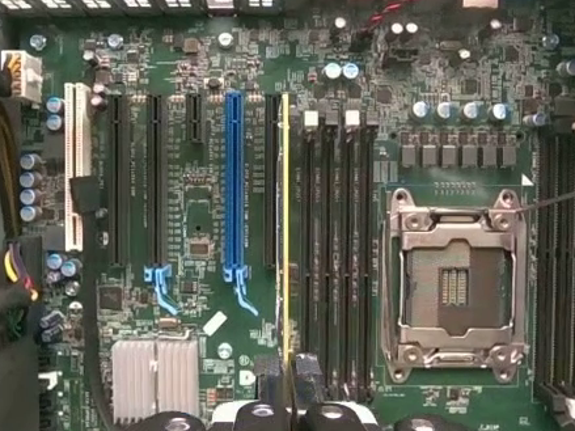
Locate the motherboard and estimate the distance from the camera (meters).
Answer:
[189,219], 0.273 meters

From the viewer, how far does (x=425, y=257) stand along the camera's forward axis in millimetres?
276

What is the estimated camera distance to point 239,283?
0.261 meters

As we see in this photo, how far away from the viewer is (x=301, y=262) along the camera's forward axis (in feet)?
0.904

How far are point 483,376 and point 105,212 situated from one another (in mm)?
219

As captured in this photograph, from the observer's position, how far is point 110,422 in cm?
26.9

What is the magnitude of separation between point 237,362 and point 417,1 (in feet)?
0.681

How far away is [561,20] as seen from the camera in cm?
27.7

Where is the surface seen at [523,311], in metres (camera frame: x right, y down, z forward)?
(0.124, 0.050, 0.282)

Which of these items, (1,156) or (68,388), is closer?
(1,156)

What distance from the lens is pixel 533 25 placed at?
0.276 m

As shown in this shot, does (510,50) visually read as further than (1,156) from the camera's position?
Yes

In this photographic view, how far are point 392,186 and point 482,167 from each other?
1.85 inches

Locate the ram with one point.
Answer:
(283, 246)

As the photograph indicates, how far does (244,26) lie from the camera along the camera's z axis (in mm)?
269

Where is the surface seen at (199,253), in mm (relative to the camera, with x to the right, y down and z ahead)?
(-47, 20, 272)

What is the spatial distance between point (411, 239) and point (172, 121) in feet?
0.459

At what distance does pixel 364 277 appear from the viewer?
276 mm
